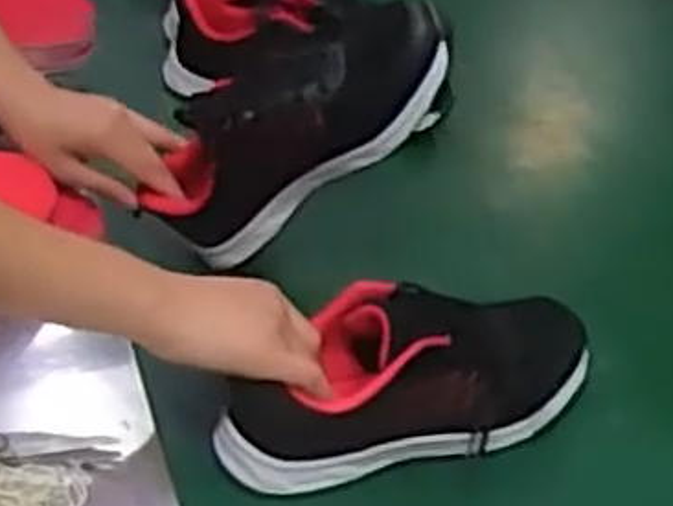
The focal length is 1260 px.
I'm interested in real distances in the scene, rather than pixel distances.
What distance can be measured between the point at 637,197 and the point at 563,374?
0.34m

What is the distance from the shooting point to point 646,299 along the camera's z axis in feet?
3.42

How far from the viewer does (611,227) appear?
3.656 ft

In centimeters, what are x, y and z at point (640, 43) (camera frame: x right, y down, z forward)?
(32.6, -22.6, 137.4)

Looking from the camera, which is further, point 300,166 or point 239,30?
point 239,30

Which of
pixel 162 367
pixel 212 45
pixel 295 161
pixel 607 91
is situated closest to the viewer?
pixel 162 367

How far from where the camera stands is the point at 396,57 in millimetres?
842

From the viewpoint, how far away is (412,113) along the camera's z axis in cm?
85.5

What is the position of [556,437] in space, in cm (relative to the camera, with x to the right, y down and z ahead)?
(14.5, 12.1, 85.2)

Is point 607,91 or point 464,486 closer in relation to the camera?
point 464,486

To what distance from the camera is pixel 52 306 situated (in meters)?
0.71

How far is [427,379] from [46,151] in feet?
1.05

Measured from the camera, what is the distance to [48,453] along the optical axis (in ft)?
2.48

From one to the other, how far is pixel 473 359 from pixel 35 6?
0.54 meters

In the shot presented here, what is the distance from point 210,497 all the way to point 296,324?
0.400 ft

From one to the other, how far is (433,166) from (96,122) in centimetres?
35.1

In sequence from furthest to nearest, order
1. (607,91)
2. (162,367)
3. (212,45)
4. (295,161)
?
1. (607,91)
2. (212,45)
3. (295,161)
4. (162,367)

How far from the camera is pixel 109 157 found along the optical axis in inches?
35.60

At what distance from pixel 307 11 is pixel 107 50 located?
0.23m

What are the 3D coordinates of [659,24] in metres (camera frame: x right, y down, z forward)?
(0.354, -0.251, 1.407)

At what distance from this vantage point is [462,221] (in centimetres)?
108.8

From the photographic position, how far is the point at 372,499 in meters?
0.81

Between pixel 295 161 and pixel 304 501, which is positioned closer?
pixel 304 501
